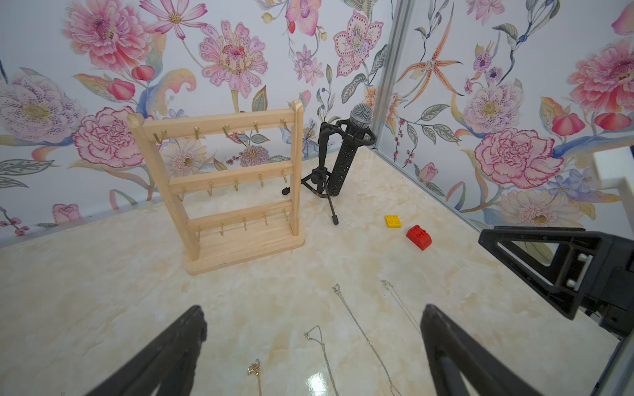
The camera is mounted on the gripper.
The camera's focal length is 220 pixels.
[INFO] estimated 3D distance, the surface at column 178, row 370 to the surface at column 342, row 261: 410 mm
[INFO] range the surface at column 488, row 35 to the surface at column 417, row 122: 253 mm
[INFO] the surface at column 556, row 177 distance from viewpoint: 461 mm
